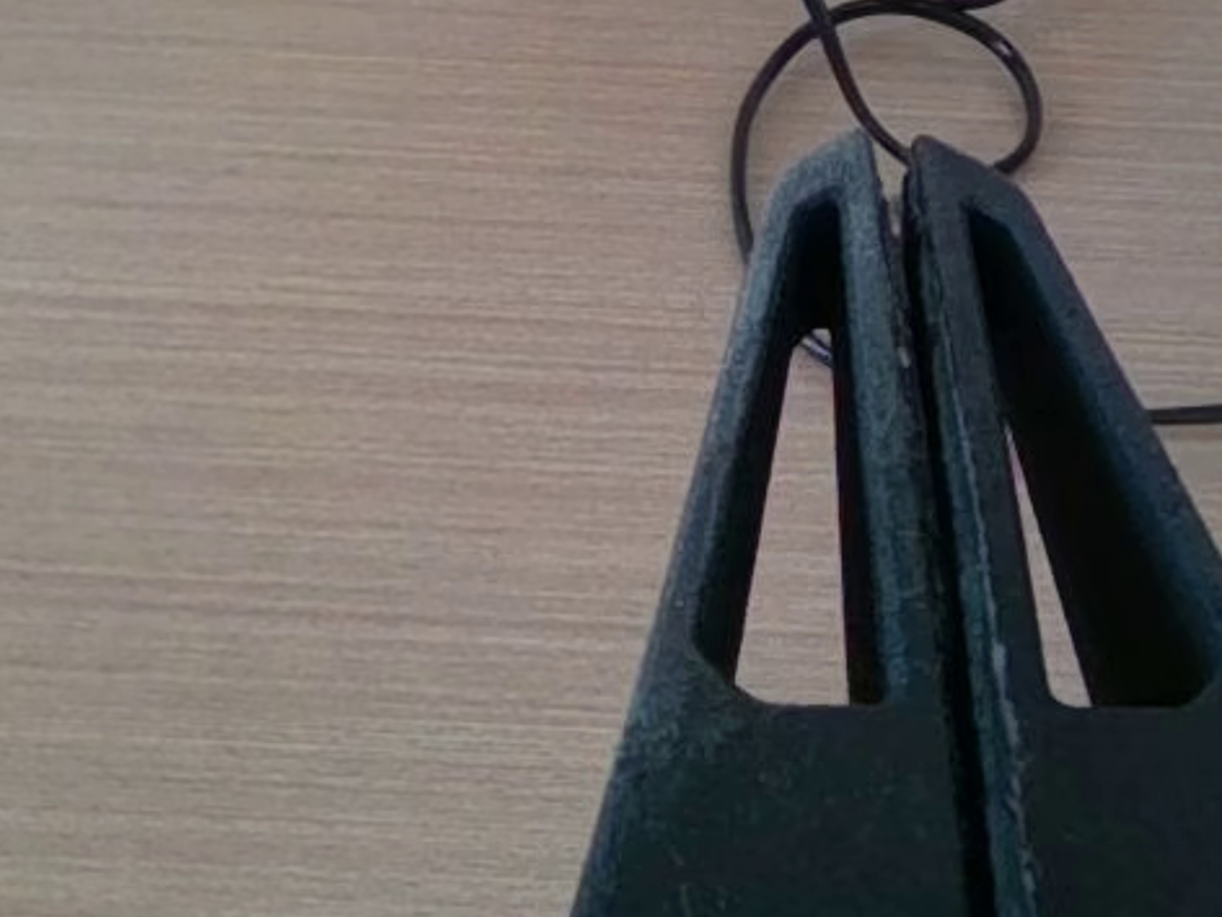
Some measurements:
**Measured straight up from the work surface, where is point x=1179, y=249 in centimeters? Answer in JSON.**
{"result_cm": 0.0}

